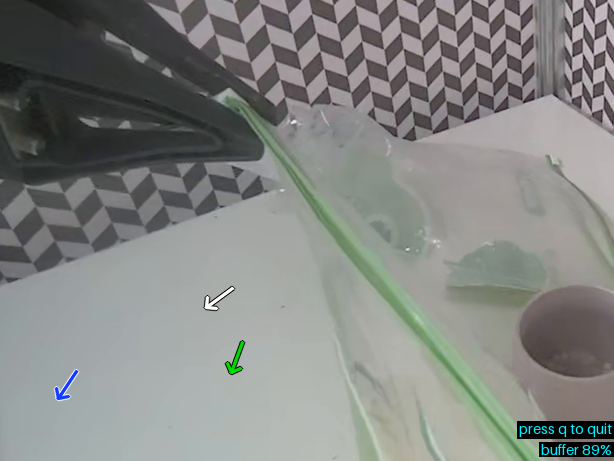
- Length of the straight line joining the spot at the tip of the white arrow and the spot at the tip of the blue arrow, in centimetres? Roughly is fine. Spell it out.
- twelve centimetres
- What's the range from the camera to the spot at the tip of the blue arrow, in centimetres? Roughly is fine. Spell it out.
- fifty-nine centimetres
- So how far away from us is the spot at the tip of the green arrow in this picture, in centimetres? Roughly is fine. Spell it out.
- fifty-seven centimetres
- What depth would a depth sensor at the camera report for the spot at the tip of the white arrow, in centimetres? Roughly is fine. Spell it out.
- sixty-four centimetres
